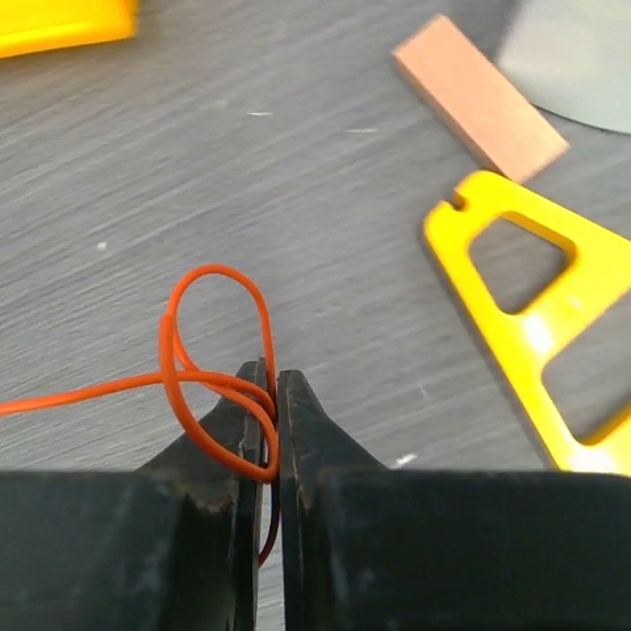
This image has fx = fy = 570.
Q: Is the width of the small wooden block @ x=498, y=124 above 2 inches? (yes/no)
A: No.
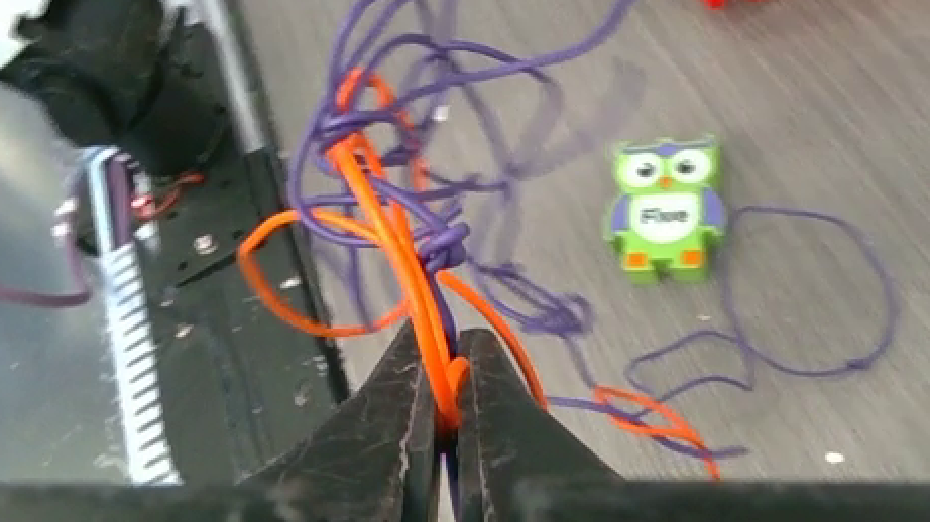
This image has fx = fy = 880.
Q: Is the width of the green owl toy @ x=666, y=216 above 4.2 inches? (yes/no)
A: No.
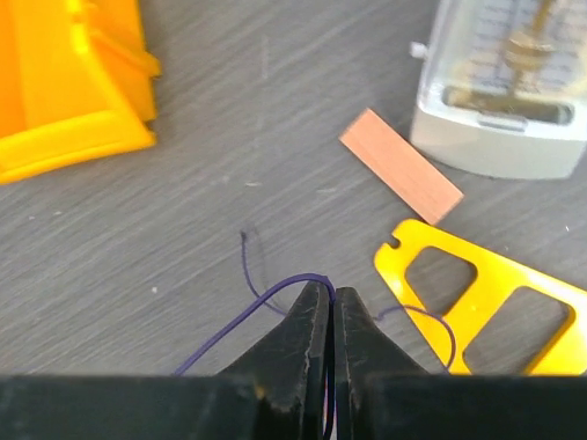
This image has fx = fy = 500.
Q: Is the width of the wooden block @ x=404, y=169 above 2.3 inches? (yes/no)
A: No.
